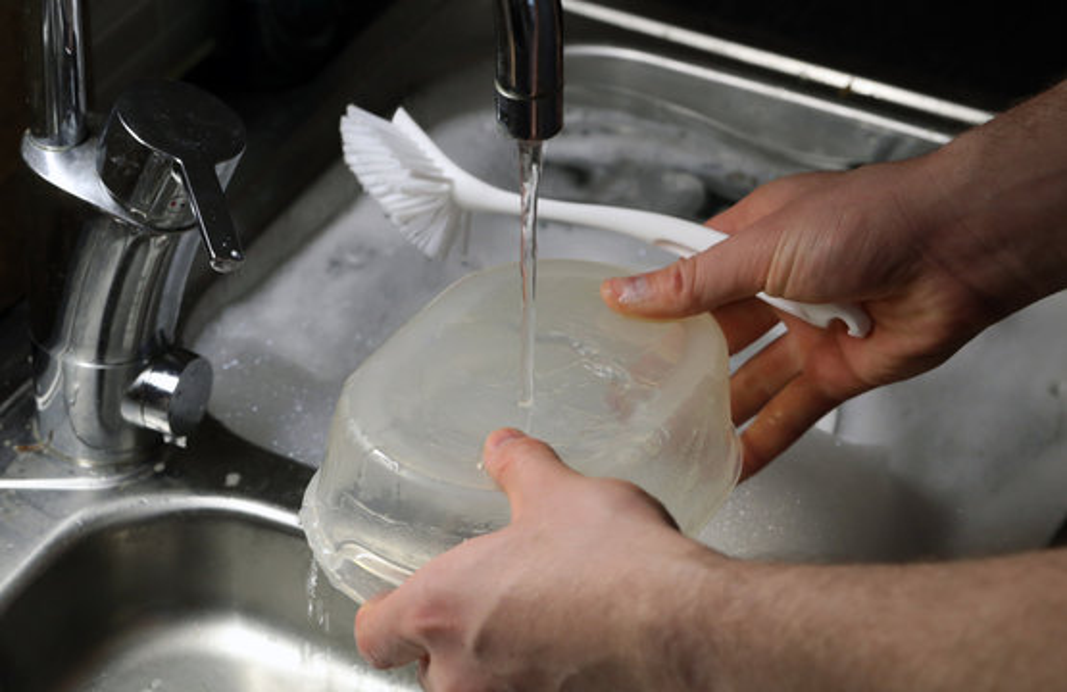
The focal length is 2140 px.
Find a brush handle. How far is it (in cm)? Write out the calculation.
Position in the image: (689, 247)
Opposite edges: (512, 208), (869, 327)
Span in pixels = √((869 − 512)² + (327 − 208)²) = 376 px
Physical span ≈ 17.5 cm
Depth = focal length × physical span / span in pixels = 2140 × 17.5 / 376 = 99.6 cm
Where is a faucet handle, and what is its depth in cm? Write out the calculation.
Position in the image: (175, 162)
Opposite edges: (135, 85), (231, 270)
Span in pixels = √((231 − 135)² + (270 − 85)²) = 208 px
Physical span ≈ 8.3 cm
Depth = focal length × physical span / span in pixels = 2140 × 8.3 / 208 = 85.4 cm
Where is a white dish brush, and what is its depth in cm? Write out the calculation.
Position in the image: (456, 195)
Opposite edges: (345, 152), (868, 318)
Span in pixels = √((868 − 345)² + (318 − 152)²) = 549 px
Physical span ≈ 26.2 cm
Depth = focal length × physical span / span in pixels = 2140 × 26.2 / 549 = 102.1 cm
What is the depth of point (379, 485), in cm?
82.4
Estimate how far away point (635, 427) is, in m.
0.838
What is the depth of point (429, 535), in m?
0.824
